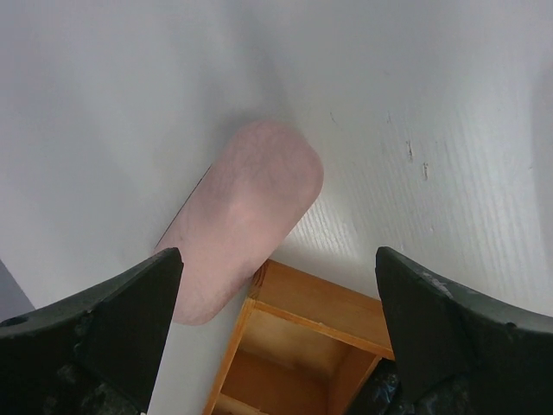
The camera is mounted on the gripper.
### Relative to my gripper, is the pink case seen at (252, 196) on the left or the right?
For the pink case seen at (252, 196), it's left.

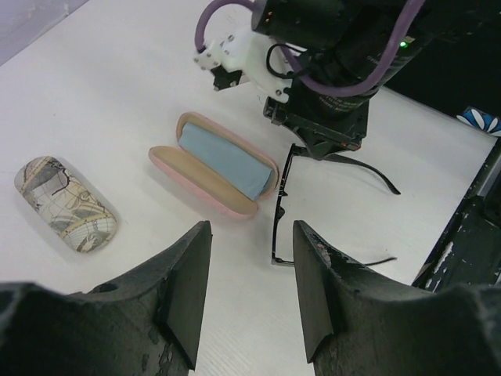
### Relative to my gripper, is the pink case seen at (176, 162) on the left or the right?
For the pink case seen at (176, 162), it's left.

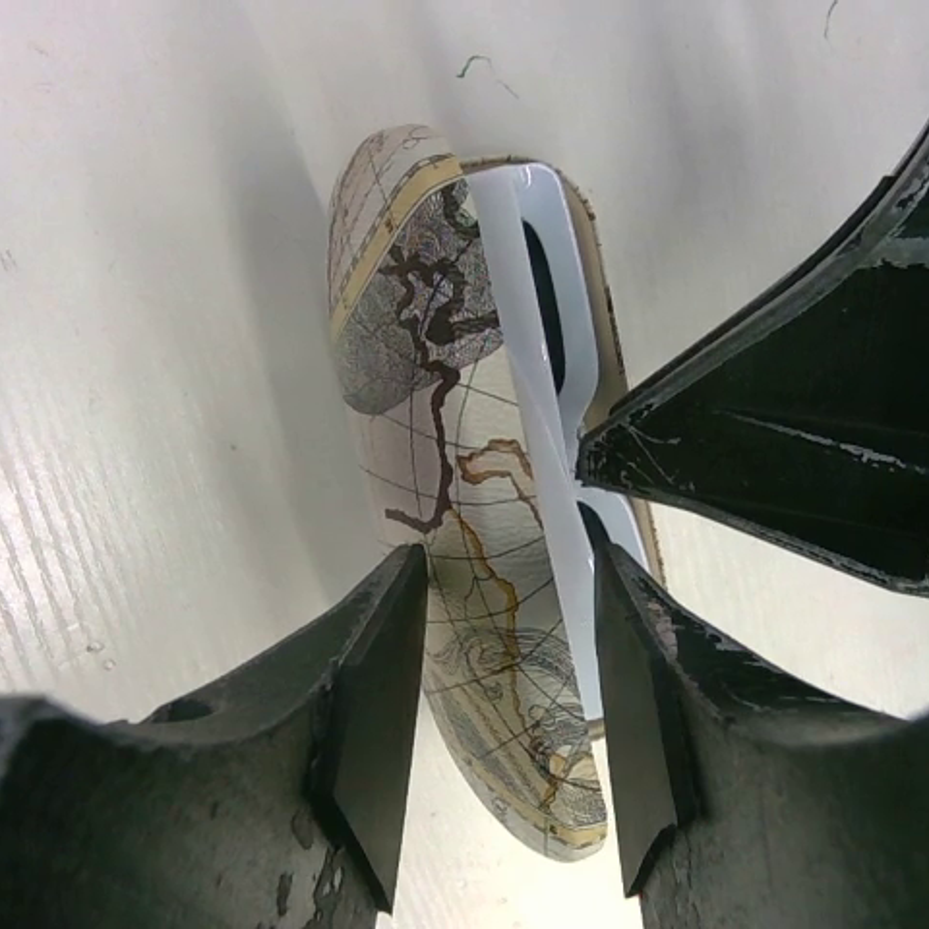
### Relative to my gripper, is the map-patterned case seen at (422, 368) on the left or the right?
For the map-patterned case seen at (422, 368), it's left.

